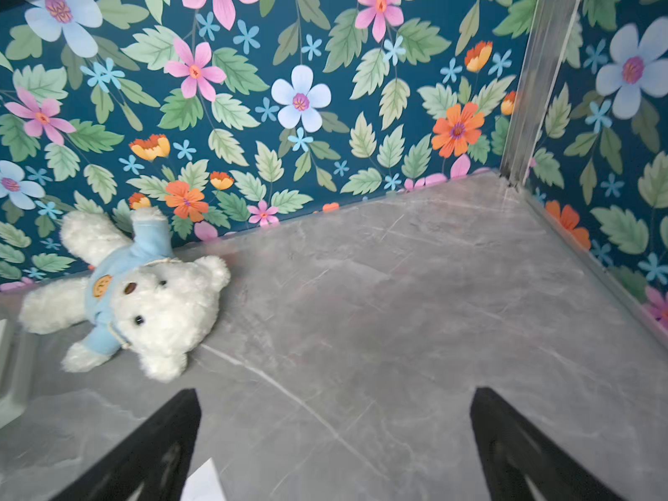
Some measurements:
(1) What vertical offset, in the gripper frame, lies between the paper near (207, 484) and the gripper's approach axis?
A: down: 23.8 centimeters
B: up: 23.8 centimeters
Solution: A
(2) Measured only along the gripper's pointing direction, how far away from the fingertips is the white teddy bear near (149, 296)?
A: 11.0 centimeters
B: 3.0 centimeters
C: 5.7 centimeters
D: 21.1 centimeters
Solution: D
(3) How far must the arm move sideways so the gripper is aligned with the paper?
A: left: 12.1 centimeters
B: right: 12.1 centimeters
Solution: A
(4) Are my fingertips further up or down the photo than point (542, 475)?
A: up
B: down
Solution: A
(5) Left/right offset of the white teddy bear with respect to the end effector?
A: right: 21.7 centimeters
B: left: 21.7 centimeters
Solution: B
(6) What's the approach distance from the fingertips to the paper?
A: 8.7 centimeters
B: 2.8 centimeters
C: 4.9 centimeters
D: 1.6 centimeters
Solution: A
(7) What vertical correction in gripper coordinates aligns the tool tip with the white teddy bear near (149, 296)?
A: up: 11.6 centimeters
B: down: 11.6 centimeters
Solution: B
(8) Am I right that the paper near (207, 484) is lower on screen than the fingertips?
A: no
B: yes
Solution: B
